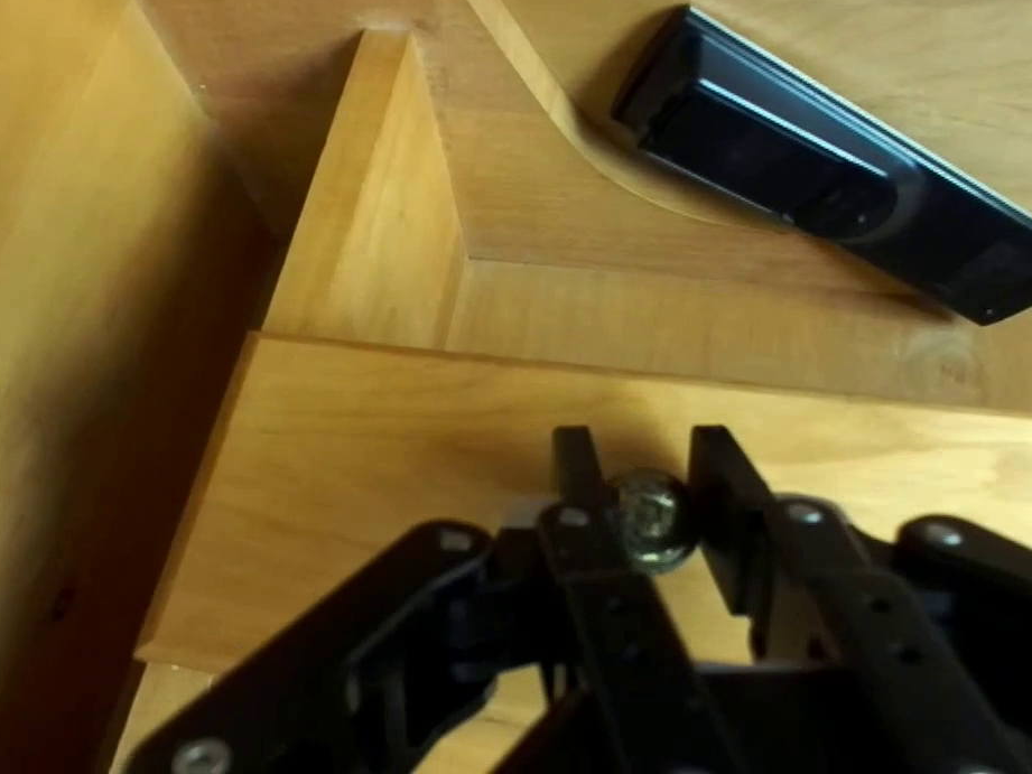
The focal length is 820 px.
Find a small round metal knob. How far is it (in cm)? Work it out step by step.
Pixel: (656, 520)
Opposite edges: (643, 469), (666, 570)
Span in the image = sqrt((666 - 643)**2 + (570 - 469)**2) = 104 px
Real span ~ 2.0 cm
Depth = focal length * real span / span in the image = 820 * 2.0 / 104 = 15.8 cm
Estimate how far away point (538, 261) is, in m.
0.39
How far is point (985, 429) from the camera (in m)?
0.18
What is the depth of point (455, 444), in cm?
18.6
